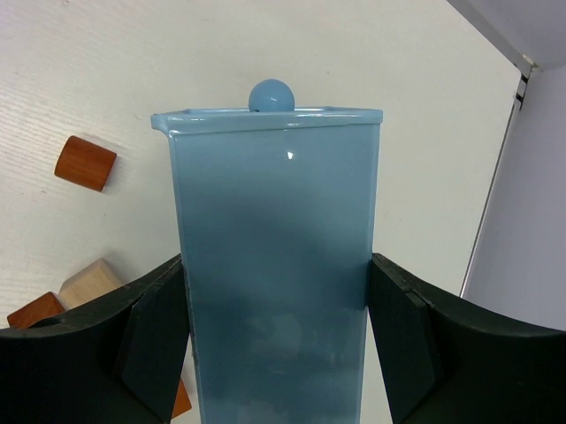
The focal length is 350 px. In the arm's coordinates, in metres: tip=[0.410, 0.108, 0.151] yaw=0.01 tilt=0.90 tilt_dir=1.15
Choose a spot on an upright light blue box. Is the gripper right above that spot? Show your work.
Upright light blue box: pixel (279, 256)
Where the gripper would land: (280, 259)
Error right in the picture ≈ -0.012 m
Error up in the picture ≈ 0.006 m
Picture right, in the arm's axes = (cos(yaw), sin(yaw)) = (cos(0.01), sin(0.01)) = (1.000, 0.010)
Picture up, in the arm's axes = (-sin(yaw), cos(yaw)) = (-0.010, 1.000)
Move = error right * picture right + error up * picture up = -0.012 * (1.000, 0.010) + 0.006 * (-0.010, 1.000) = (-0.012, 0.006) m
New position = tip + move = (0.410, 0.108) + (-0.012, 0.006) = (0.398, 0.114) m
Distance to move = sqrt((-0.012)^2 + 0.006^2) = 0.013 m
Lined up (within 0.02 m)? 0.013 < 0.02, so yes
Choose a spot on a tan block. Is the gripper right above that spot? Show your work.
Tan block: pixel (89, 283)
Where the gripper would land: (280, 259)
Error right in the picture ≈ -0.077 m
Error up in the picture ≈ -0.030 m
Picture right, in the arm's axes = (cos(yaw), sin(yaw)) = (cos(0.01), sin(0.01)) = (1.000, 0.010)
Picture up, in the arm's axes = (-sin(yaw), cos(yaw)) = (-0.010, 1.000)
Move = error right * picture right + error up * picture up = -0.077 * (1.000, 0.010) + (-0.030) * (-0.010, 1.000) = (-0.077, -0.031) m
New position = tip + move = (0.410, 0.108) + (-0.077, -0.031) = (0.333, 0.077) m
Distance to move = sqrt((-0.077)^2 + (-0.031)^2) = 0.083 m
Lined up (within 0.02 m)? 0.083 >= 0.02, so no
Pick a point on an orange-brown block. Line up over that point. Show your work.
Orange-brown block: pixel (85, 162)
Where the gripper would land: (280, 259)
Error right in the picture ≈ -0.078 m
Error up in the picture ≈ 0.049 m
Picture right, in the arm's axes = (cos(yaw), sin(yaw)) = (cos(0.01), sin(0.01)) = (1.000, 0.010)
Picture up, in the arm's axes = (-sin(yaw), cos(yaw)) = (-0.010, 1.000)
Move = error right * picture right + error up * picture up = -0.078 * (1.000, 0.010) + 0.049 * (-0.010, 1.000) = (-0.078, 0.048) m
New position = tip + move = (0.410, 0.108) + (-0.078, 0.048) = (0.332, 0.156) m
Distance to move = sqrt((-0.078)^2 + 0.048^2) = 0.092 m
Lined up before moving (within 0.02 m)? 0.092 >= 0.02, so no
